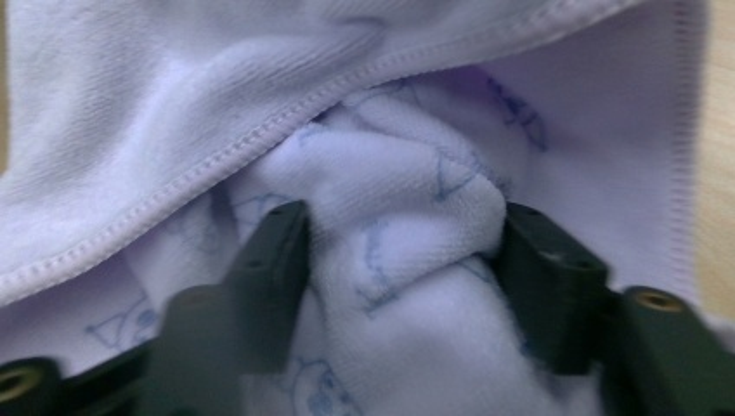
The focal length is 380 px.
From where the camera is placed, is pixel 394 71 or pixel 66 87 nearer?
pixel 394 71

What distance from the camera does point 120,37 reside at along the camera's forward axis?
4.56 inches

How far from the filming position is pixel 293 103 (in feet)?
0.316

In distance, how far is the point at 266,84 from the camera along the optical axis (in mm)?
94

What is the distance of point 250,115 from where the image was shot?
97mm

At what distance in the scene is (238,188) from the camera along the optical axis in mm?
109

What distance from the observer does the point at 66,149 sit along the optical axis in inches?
4.54

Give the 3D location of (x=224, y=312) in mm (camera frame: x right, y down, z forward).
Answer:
(-25, 18, 66)

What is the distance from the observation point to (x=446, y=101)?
0.100 meters

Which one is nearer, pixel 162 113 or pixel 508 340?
pixel 508 340

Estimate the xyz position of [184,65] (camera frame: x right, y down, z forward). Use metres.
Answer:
(-0.054, -0.043, 0.112)

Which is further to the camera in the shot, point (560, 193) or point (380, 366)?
point (560, 193)

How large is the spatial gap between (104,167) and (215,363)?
0.092 metres

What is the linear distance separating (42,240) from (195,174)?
1.97 inches

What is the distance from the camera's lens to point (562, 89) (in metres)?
0.097

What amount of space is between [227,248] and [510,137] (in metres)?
0.090

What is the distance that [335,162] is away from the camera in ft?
0.295

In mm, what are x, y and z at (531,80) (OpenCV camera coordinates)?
(43, -34, 98)

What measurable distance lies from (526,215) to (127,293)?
117 mm

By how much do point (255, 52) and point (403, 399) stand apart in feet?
0.290

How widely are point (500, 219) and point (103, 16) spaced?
0.129 m
